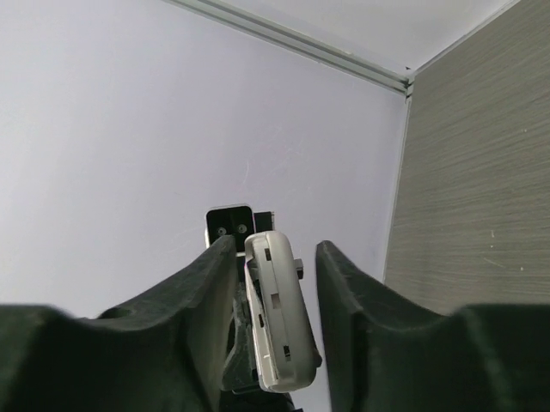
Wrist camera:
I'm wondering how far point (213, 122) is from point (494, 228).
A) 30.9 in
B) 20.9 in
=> B
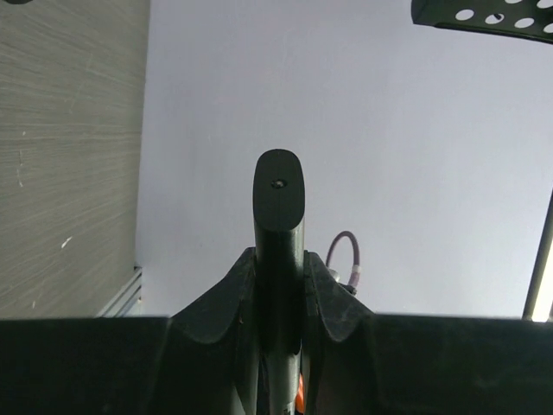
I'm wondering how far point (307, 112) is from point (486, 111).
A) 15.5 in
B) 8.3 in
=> A
